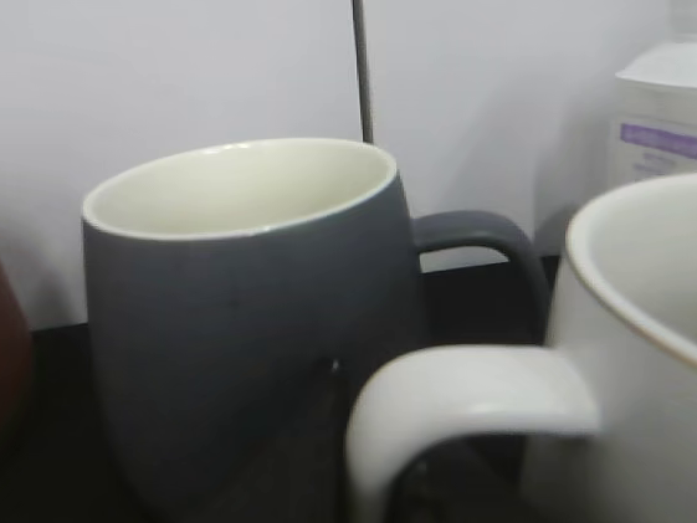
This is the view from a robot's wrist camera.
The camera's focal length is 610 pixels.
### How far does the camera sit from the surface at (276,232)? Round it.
around 12 cm

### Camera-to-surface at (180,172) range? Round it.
around 18 cm

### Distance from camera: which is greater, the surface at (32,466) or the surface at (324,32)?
the surface at (324,32)

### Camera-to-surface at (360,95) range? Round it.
around 25 cm

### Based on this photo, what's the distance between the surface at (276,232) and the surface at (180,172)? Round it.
around 7 cm

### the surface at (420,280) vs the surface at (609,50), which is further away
the surface at (609,50)

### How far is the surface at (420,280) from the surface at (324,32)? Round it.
around 13 cm

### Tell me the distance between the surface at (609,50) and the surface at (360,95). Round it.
around 11 cm

